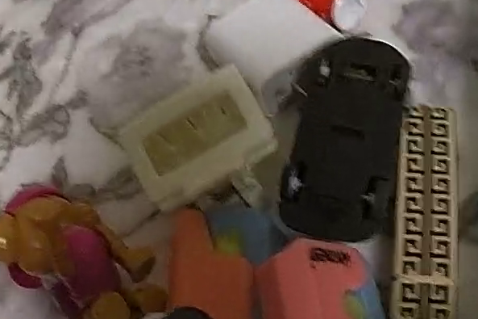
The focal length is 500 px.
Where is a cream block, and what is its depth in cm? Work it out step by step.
Pixel: (195, 136)
Opposite edges: (135, 175), (259, 103)
Size in the image = √((259 - 135)² + (175 - 103)²) = 143 px
True size ≈ 5.1 cm
Depth = focal length × true size / size in the image = 500 × 5.1 / 143 = 17.8 cm
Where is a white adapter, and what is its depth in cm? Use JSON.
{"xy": [259, 39], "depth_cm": 18.1}
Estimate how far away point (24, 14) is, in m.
0.271
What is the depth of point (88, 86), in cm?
22.8
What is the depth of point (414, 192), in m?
0.159
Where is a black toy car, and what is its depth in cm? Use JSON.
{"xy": [346, 136], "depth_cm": 15.8}
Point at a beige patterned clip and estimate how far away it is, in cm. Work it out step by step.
Pixel: (425, 221)
Opposite edges: (394, 220), (458, 221)
Size in the image = √((458 - 394)² + (221 - 220)²) = 64 px
True size ≈ 2.1 cm
Depth = focal length × true size / size in the image = 500 × 2.1 / 64 = 16.4 cm
